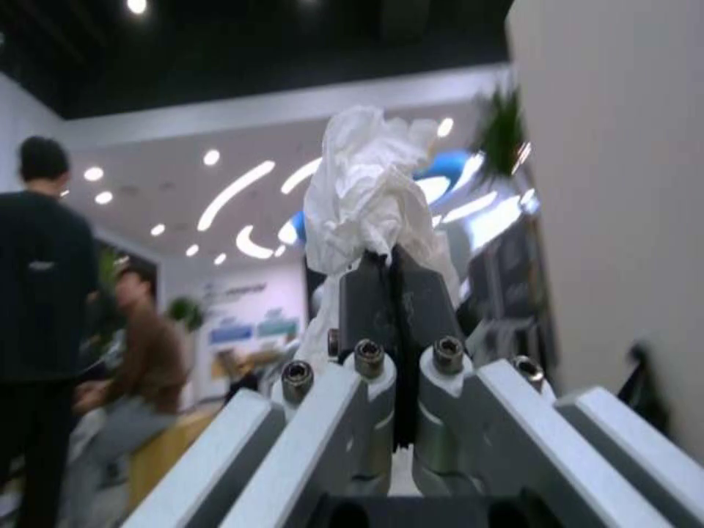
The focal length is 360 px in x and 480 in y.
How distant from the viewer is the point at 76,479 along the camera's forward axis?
1625mm

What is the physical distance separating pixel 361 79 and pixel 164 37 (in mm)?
1995

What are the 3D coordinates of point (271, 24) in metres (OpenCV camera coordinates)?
(-0.816, -1.842, 3.593)

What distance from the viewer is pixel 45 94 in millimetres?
3305

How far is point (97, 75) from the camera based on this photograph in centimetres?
354.1

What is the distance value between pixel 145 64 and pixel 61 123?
933 millimetres

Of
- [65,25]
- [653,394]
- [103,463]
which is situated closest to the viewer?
[653,394]

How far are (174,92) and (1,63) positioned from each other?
128.8cm

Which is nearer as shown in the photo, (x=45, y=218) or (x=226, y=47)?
(x=45, y=218)

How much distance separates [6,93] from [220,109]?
1.70m

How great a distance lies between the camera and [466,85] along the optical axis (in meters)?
4.02

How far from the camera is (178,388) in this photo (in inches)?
77.89

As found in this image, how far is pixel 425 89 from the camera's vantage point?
3.94m

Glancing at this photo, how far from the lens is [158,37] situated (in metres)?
3.52

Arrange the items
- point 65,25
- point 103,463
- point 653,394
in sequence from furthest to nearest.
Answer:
point 65,25
point 103,463
point 653,394

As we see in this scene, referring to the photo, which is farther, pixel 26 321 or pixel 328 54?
pixel 328 54

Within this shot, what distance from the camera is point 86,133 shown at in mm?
3565

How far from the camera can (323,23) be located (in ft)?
12.04

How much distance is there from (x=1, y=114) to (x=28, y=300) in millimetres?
2617

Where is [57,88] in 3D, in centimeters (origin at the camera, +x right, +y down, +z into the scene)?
(-286.2, -130.3, 343.4)

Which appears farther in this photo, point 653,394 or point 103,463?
point 103,463

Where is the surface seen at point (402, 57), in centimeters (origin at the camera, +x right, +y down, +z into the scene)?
(53.3, -165.4, 374.4)

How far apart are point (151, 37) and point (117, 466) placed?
10.247ft
